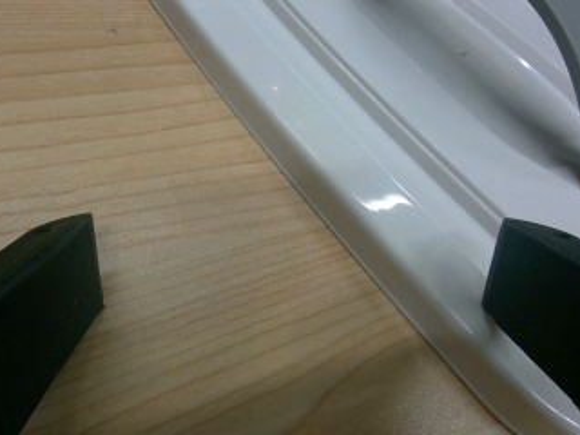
How far off is the spot at pixel (522,51) from whoever took this picture?
17.8 cm
From the camera, how far is the spot at pixel (504,376)?
8.6 cm
At what distance from the camera does the white lid at (377,173) appear?
12.4 cm
What's the 3D distance the spot at pixel (51,396) to the white lid at (377,173)?
10.5 cm
I want the one farther from the camera, the spot at pixel (11,339) or the spot at pixel (341,232).
the spot at pixel (341,232)
Find the distance between the spot at pixel (37,252) and the camera.
6.5 cm
Tell me the distance from the camera to the spot at pixel (497,245).
8.4 cm
Quick one: depth of the spot at pixel (51,396)?
8.4 cm
